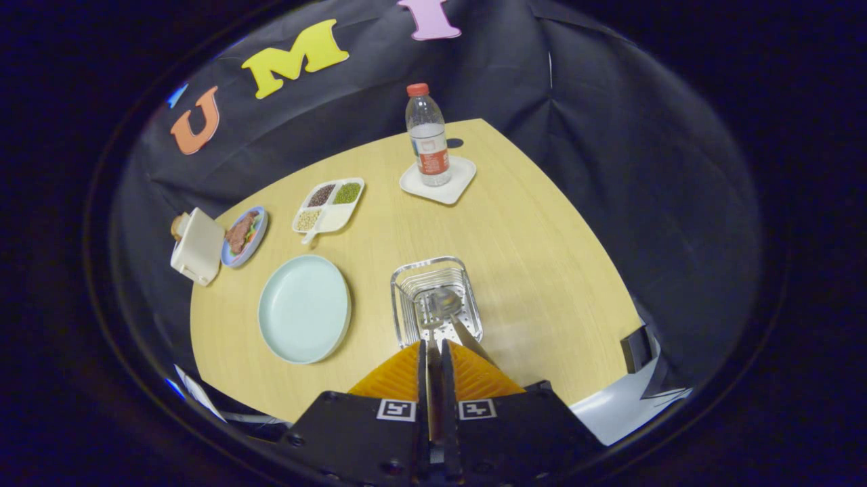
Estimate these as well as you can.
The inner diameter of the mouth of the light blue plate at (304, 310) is 191 millimetres.
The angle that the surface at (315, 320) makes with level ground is 1 degree.
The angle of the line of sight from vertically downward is 33 degrees.
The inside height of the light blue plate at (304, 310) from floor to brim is 24 millimetres.
